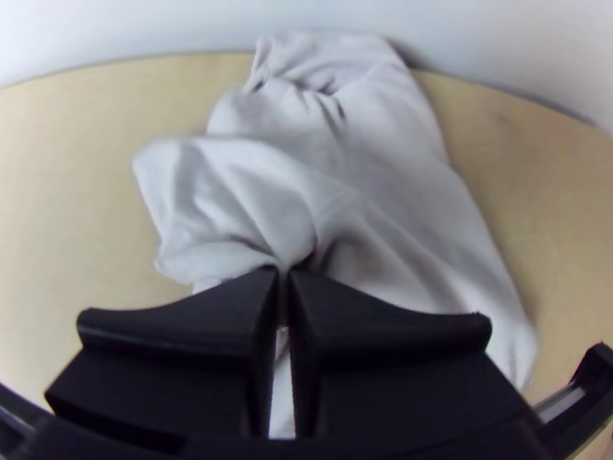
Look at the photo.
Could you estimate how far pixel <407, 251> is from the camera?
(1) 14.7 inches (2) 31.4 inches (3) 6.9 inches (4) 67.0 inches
3
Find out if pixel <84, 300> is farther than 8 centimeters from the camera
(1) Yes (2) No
1
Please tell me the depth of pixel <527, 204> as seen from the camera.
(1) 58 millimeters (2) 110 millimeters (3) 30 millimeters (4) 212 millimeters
4
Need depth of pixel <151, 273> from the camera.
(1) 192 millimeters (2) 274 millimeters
1
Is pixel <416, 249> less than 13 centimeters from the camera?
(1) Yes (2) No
2
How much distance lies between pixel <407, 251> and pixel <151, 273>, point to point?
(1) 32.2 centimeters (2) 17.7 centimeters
2
